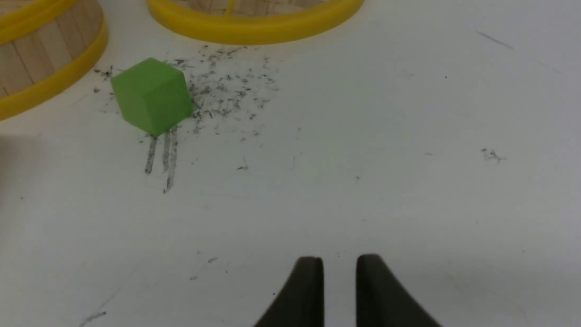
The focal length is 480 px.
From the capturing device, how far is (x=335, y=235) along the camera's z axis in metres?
0.270

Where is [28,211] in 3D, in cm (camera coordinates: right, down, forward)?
(-15.6, 2.9, 29.6)

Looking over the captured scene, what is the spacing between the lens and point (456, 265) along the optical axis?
0.824ft

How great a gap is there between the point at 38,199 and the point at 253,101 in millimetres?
157

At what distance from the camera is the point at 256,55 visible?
16.35 inches

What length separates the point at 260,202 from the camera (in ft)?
0.958

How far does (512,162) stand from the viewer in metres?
0.305

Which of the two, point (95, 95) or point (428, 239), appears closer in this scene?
point (428, 239)

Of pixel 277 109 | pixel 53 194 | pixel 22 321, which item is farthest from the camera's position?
pixel 277 109

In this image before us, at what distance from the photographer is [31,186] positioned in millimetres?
310

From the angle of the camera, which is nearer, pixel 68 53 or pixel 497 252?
pixel 497 252

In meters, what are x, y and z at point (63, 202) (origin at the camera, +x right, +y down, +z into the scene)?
(-0.137, 0.024, 0.300)

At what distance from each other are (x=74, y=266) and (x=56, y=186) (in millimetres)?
67

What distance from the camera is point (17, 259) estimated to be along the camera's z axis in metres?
0.270

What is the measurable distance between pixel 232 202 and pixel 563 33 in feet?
1.107

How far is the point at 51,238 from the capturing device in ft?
0.917

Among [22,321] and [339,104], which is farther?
[339,104]

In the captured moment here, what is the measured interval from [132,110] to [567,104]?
31.4 centimetres

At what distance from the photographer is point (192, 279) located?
254mm

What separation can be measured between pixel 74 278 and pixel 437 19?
373 millimetres

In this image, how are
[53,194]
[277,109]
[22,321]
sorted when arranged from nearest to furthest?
[22,321] < [53,194] < [277,109]

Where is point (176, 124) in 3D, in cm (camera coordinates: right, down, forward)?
(-8.2, -2.8, 35.1)

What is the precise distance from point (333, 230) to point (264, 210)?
4.4 cm
